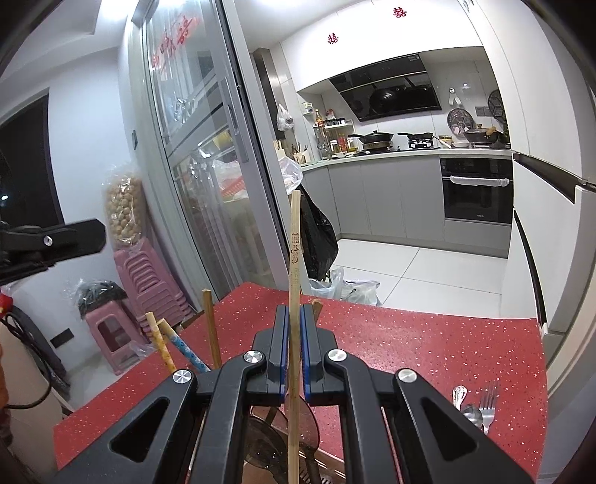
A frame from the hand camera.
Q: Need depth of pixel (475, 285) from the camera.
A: 1088 mm.
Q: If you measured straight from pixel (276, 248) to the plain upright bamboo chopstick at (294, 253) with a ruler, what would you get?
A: 416 mm.
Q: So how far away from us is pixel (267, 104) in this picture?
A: 2071 mm.
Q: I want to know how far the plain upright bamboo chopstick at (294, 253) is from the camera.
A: 137 mm.
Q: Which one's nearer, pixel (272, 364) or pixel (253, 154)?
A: Pixel (272, 364).
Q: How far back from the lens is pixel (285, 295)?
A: 577 mm.
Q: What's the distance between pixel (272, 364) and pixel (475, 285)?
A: 1549 mm.
